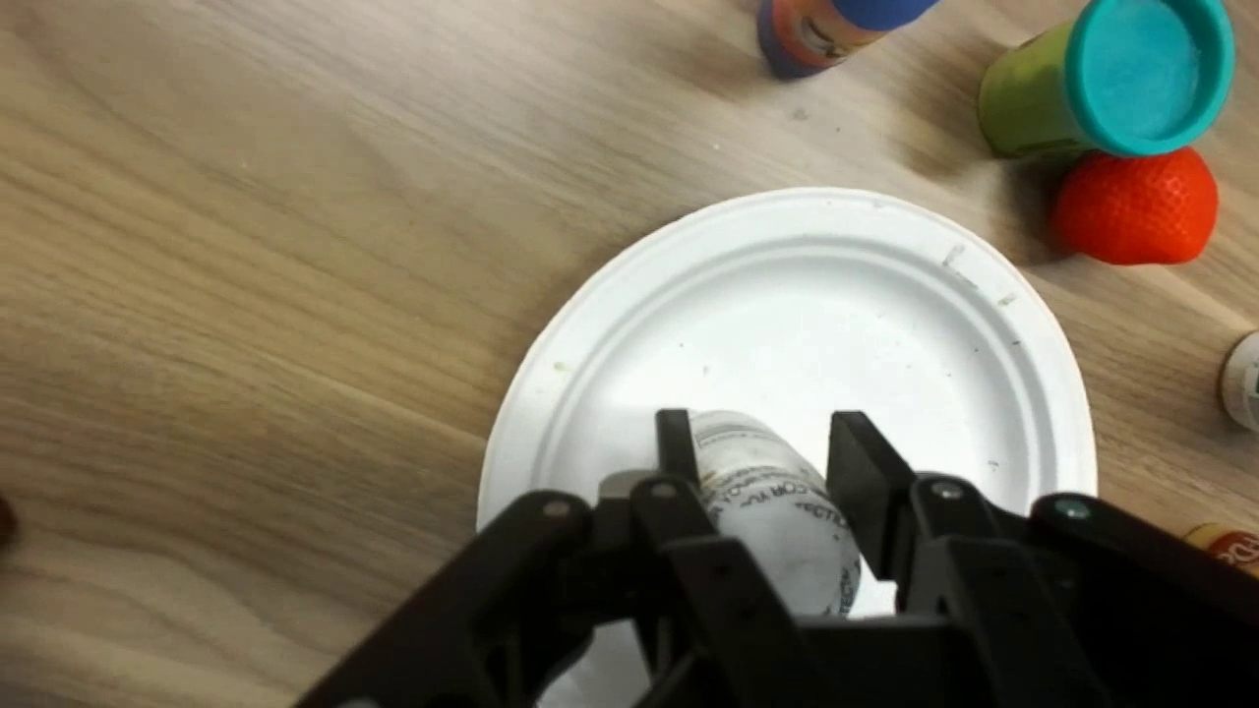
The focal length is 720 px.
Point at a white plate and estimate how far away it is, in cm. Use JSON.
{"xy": [876, 354], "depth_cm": 25.8}
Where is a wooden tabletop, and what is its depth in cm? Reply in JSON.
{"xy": [247, 247], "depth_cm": 22.0}
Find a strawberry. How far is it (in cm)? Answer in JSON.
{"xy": [1142, 209], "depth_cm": 22.8}
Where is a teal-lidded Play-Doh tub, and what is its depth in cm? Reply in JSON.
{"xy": [1142, 73], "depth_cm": 20.7}
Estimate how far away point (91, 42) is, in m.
0.21
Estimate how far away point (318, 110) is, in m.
0.22
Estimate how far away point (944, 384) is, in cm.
26.2
